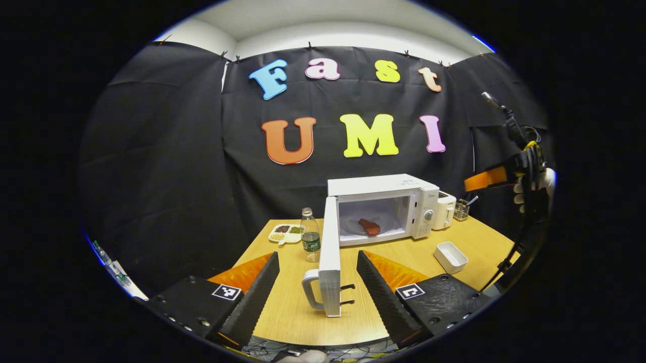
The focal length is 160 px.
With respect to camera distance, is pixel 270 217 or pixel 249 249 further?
pixel 270 217

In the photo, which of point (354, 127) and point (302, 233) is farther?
point (354, 127)

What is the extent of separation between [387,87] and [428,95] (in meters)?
0.338

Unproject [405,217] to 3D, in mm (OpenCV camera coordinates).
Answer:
(321, 142, 549)

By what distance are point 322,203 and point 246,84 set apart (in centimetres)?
98.5

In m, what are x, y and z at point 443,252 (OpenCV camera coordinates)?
(0.391, 0.249, 0.361)

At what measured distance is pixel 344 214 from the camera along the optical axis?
745 mm

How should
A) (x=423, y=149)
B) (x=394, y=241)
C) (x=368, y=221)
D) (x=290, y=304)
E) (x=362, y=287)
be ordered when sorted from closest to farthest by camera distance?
(x=290, y=304) → (x=362, y=287) → (x=394, y=241) → (x=368, y=221) → (x=423, y=149)

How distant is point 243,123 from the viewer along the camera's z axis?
803 mm

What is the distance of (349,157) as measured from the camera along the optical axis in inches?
35.48

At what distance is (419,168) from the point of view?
893mm

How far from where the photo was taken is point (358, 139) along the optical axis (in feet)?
2.920

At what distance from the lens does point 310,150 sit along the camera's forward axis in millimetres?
877

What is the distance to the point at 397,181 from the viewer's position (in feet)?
1.974

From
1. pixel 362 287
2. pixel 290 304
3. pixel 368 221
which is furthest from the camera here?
pixel 368 221

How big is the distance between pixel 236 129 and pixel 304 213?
28.47 inches

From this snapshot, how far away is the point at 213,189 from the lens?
0.728 meters

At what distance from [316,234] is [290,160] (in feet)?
1.756

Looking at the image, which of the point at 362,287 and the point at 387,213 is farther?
the point at 387,213

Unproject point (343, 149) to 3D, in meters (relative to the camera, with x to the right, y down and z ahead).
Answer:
(0.125, -0.227, 0.893)

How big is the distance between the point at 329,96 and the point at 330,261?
95.5cm

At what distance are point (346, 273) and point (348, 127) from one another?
0.830 meters

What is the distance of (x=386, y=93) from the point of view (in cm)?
82.4
